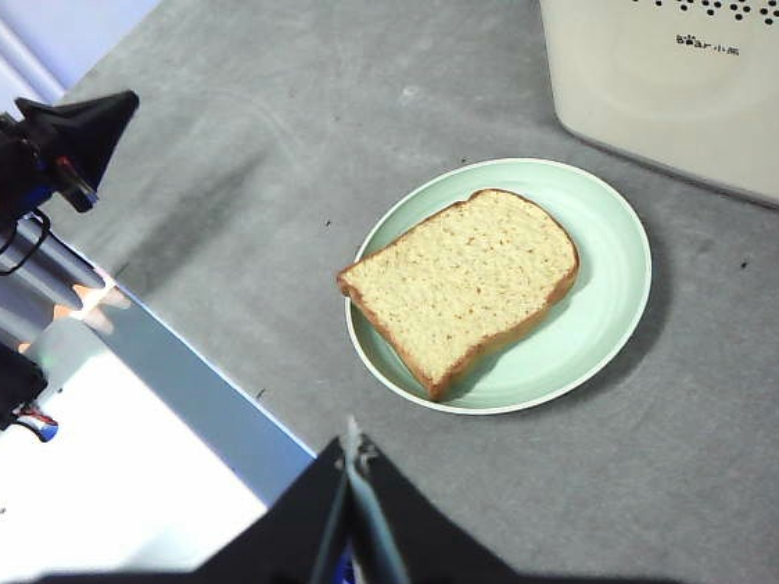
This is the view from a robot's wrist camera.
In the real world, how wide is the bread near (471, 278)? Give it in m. 0.138 m
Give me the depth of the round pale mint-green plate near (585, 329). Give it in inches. 15.4 in
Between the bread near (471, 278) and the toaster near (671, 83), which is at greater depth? the bread
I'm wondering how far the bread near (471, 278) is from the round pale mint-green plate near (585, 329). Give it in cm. 7.7 cm
